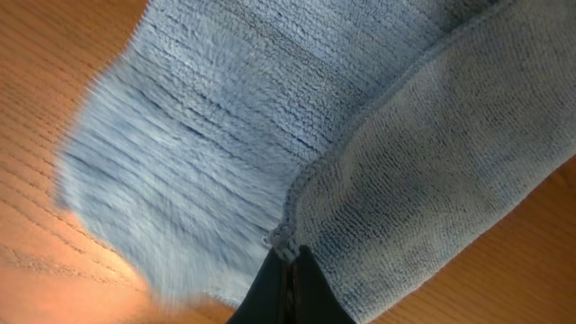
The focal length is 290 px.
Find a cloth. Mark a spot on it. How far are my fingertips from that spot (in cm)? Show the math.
Where the fingertips would meet: at (284, 268), depth ≈ 9.5 cm
Cloth: at (371, 113), depth ≈ 14.6 cm
Forward = object depth - fingertip depth = 14.6 - 9.5 = 5.1 cm
Right of the fingertips ≈ 4.3 cm
Down from the fingertips ≈ -5.8 cm
Distance = √(forward² + right² + down²) = √(5.1² + 4.3² + (-5.8)²) = 8.8 cm
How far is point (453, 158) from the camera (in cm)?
14.9
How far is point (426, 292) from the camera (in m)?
0.172
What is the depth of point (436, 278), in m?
0.170
